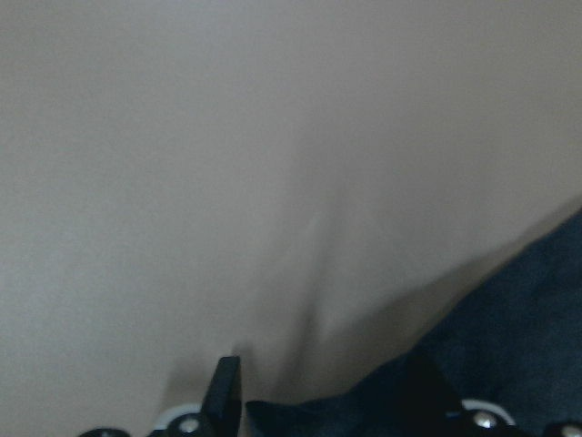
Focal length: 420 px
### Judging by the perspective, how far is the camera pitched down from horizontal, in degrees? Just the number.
70

